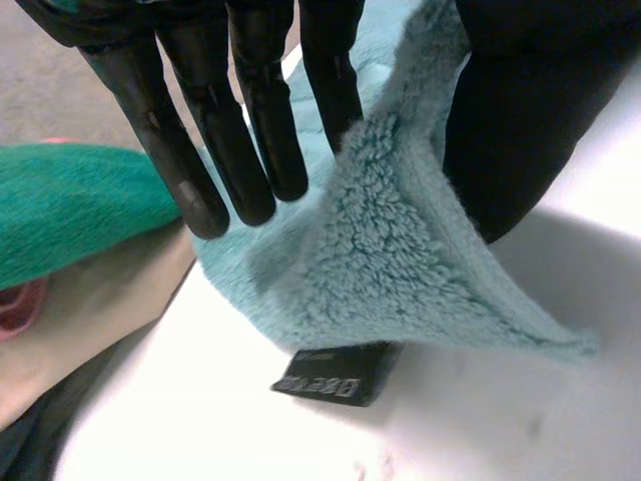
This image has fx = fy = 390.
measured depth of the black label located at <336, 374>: 13.4 cm
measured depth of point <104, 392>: 26.2 cm
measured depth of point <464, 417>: 10.2 cm
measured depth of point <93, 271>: 25.5 cm
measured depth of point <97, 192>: 24.4 cm
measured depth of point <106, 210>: 23.6 cm
